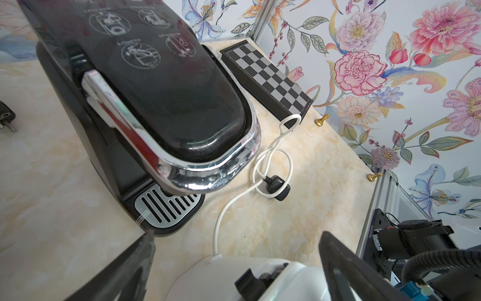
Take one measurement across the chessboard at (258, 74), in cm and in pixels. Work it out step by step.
Physical size ≈ 31.4 cm
Opposite edges: (228, 47), (304, 116)
Size in the image = √((304 - 228)² + (116 - 47)²) = 103 px
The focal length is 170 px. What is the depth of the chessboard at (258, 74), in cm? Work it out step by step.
Distance from the camera = focal length × physical size / size in the image = 170 × 31.4 / 103 = 51.8 cm
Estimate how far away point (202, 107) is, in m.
0.114
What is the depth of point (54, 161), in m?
0.256
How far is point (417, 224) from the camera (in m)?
0.365
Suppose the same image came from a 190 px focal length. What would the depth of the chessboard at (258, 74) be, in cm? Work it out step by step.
Distance from the camera = focal length × physical size / size in the image = 190 × 31.4 / 103 = 57.9 cm
